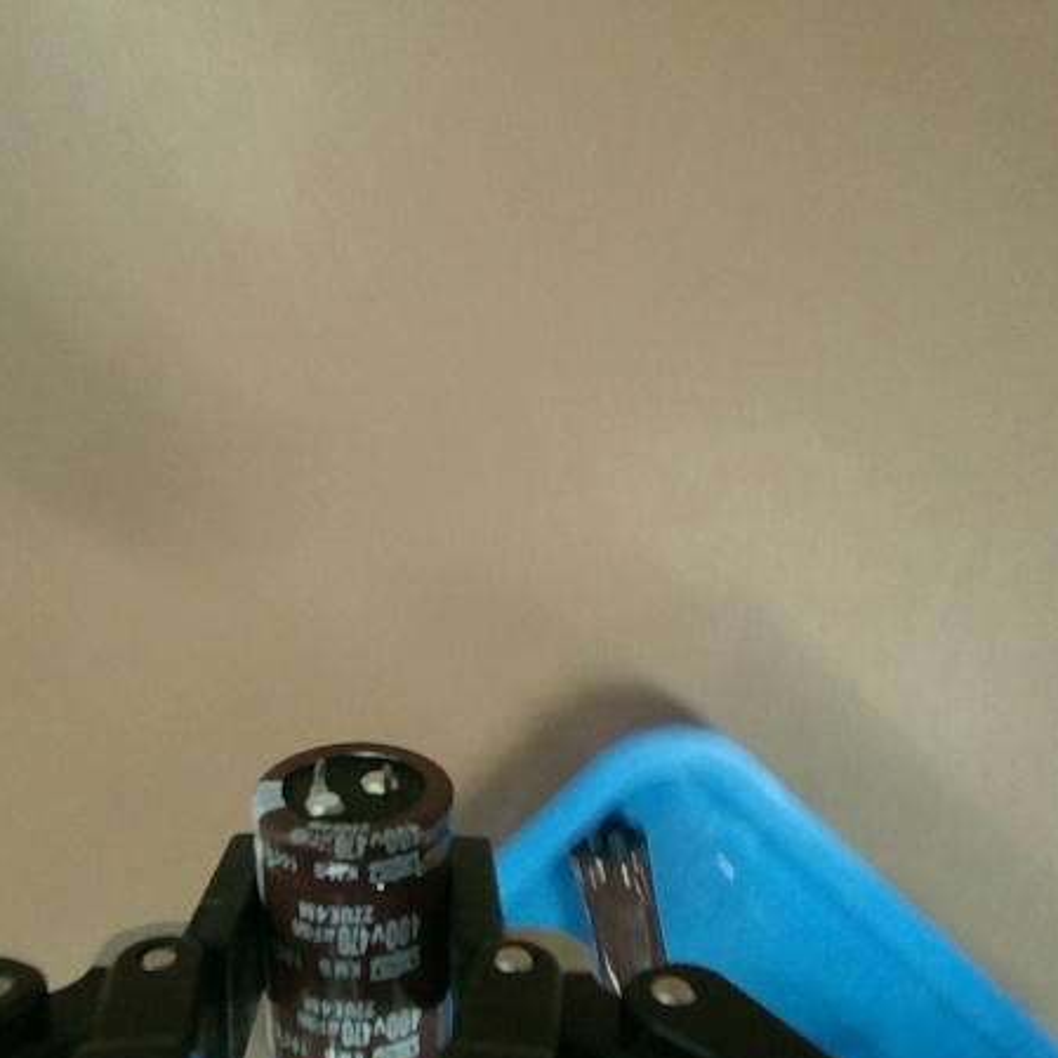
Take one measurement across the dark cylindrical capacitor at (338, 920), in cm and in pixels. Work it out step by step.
True size ≈ 2.7 cm
Edges: (269, 920), (446, 920)
Apparent size = 446 - 269 = 177 px
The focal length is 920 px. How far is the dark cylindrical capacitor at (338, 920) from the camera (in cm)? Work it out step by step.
Distance = focal length × true size / apparent size = 920 × 2.7 / 177 = 14.0 cm
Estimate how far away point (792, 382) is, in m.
0.31
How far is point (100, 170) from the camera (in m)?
0.29
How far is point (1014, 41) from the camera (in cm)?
28.1
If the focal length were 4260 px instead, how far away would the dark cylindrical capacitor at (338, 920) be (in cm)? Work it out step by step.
Distance = focal length × true size / apparent size = 4260 × 2.7 / 177 = 65.0 cm
